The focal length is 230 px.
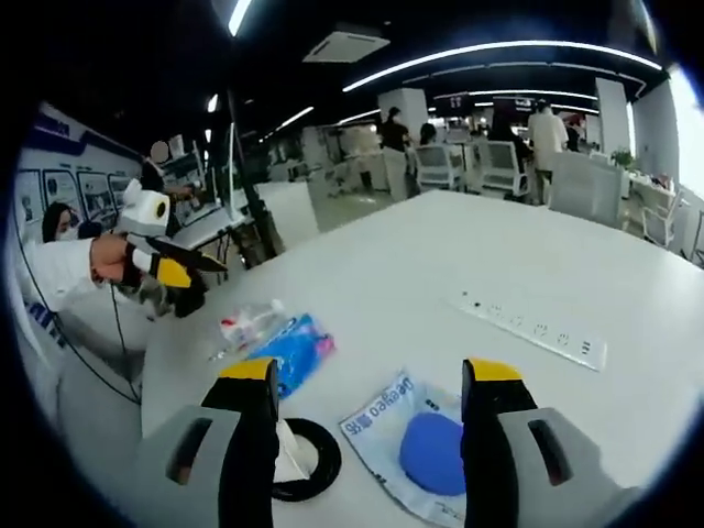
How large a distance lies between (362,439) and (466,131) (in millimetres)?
3598

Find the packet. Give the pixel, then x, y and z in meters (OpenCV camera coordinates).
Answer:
(292, 350), at (-0.101, 0.132, 0.299)

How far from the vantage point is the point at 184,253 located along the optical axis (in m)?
0.279

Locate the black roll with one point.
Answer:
(298, 458)

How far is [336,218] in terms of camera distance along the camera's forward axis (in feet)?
10.538

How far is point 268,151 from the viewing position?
4.294m

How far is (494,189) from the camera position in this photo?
2.158 meters

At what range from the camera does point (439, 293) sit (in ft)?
1.251

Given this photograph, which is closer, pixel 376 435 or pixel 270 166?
pixel 376 435

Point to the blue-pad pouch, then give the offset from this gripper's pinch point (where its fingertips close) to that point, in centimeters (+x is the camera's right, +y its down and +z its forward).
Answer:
(424, 446), offset (4.5, 12.4, 3.3)

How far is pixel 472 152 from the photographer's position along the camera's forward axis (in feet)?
9.553

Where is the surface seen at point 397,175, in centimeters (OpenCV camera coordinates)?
(51.8, -124.7, 341.7)

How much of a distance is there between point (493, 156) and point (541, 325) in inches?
93.45

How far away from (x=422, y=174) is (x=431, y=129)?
61.0cm

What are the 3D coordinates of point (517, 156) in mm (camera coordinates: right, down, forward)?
(1570, -1021, 1847)

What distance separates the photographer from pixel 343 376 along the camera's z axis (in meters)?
0.267

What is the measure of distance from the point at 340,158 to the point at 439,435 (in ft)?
17.566

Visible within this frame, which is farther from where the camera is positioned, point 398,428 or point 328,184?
point 328,184

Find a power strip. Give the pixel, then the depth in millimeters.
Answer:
(534, 329), 258 millimeters

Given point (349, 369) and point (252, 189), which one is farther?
point (252, 189)

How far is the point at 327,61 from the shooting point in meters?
2.489
